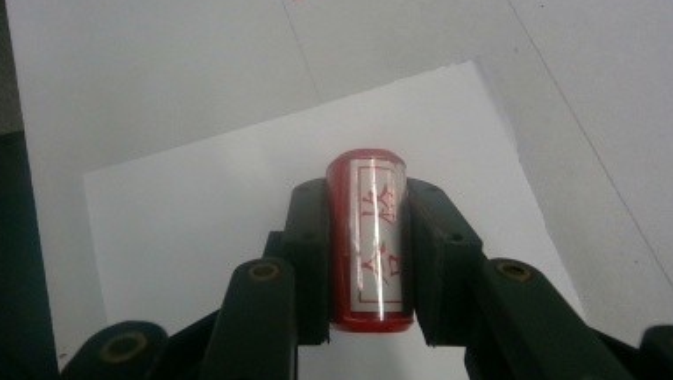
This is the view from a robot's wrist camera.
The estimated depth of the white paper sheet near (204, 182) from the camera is 13.3 centimetres.
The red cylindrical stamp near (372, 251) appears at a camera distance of 8.6 centimetres.
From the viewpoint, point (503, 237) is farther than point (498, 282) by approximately 6.4 centimetres.
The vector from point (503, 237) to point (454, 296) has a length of 6.7 centimetres.
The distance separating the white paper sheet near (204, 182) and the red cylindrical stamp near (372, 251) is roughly 7.3 centimetres.
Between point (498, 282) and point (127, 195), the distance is 12.0 centimetres.
